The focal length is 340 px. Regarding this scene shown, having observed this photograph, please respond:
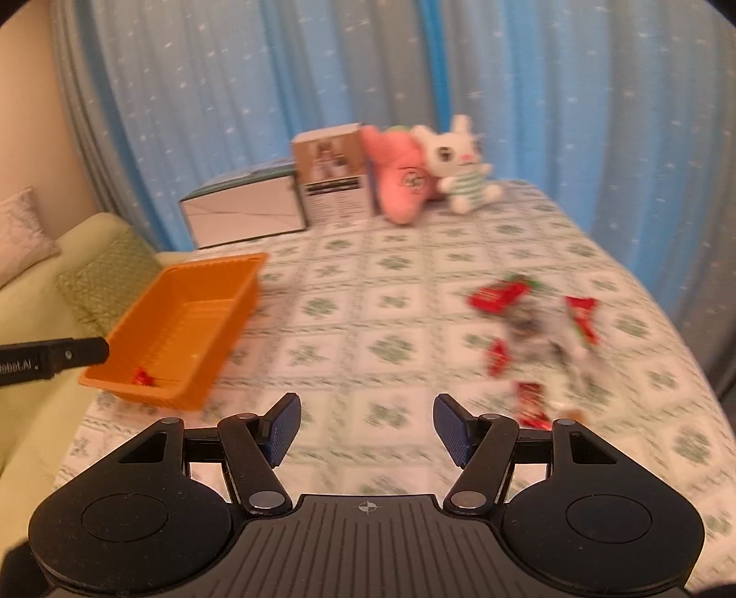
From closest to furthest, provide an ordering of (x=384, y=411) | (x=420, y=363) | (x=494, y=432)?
(x=494, y=432) < (x=384, y=411) < (x=420, y=363)

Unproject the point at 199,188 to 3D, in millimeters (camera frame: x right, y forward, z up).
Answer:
(-389, 693, 303)

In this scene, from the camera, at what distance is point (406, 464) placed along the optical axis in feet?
0.90

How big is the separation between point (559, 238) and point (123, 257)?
138.5cm

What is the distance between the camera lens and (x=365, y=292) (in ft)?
1.55

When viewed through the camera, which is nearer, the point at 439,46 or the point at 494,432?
the point at 494,432

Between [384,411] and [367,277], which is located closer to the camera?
[384,411]

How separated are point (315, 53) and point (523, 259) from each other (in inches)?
28.96

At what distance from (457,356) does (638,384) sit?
0.21 metres

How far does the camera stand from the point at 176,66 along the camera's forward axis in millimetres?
781

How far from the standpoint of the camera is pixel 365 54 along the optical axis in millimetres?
670

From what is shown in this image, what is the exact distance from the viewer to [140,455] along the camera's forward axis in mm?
67

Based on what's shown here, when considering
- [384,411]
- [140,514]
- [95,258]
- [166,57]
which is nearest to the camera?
[140,514]

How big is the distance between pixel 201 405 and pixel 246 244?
1.373 ft

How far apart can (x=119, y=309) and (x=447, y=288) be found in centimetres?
117.0

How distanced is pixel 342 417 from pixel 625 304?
1.263 ft

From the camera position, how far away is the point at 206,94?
0.84m

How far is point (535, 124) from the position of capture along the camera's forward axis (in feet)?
2.23

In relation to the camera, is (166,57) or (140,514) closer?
(140,514)

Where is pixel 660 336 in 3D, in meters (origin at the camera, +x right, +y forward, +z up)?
(0.361, 0.308, -0.021)

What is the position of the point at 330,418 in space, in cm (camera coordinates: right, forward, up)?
(-3.5, 32.6, -9.7)

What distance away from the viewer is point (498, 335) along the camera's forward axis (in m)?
0.37

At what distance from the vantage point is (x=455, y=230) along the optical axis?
56.9cm
